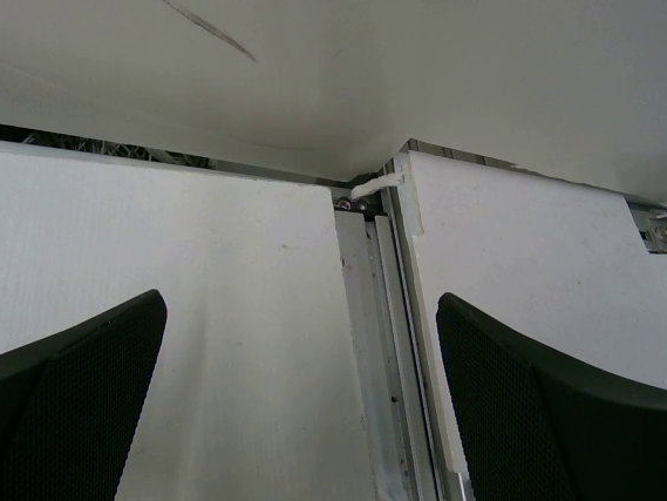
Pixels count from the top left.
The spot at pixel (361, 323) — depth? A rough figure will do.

roughly 267 millimeters

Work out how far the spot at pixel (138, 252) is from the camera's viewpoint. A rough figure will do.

roughly 216 millimeters

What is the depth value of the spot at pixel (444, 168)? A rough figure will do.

roughly 319 millimeters

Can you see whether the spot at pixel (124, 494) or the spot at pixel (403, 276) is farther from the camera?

the spot at pixel (403, 276)

